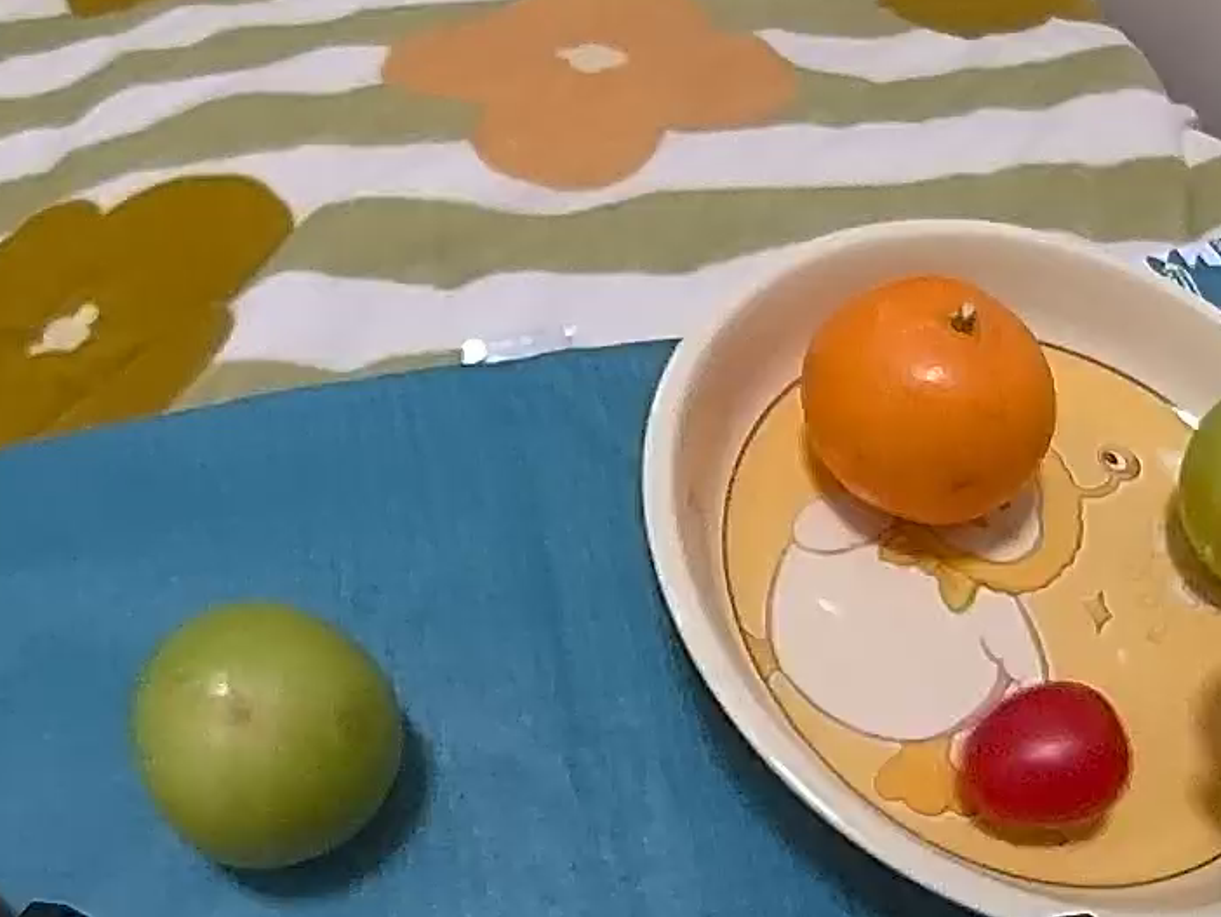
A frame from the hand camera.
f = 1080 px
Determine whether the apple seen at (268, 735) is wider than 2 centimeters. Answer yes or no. yes
